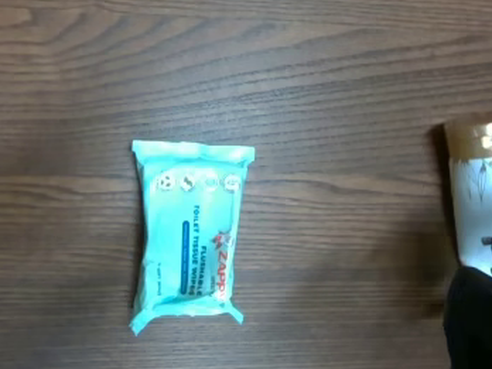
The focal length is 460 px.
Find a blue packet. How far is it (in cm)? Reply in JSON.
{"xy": [190, 171], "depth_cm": 32.0}
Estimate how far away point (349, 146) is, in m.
0.364
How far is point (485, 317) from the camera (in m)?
0.081
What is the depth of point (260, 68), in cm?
35.9
